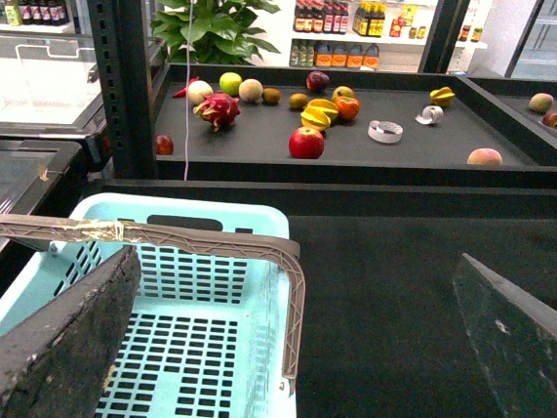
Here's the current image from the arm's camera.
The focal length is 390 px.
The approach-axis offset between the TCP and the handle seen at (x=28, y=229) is 7.2 inches.
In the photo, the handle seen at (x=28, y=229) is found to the left of the gripper.
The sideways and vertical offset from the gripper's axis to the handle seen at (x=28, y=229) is 7.9 inches left and 4.8 inches down.
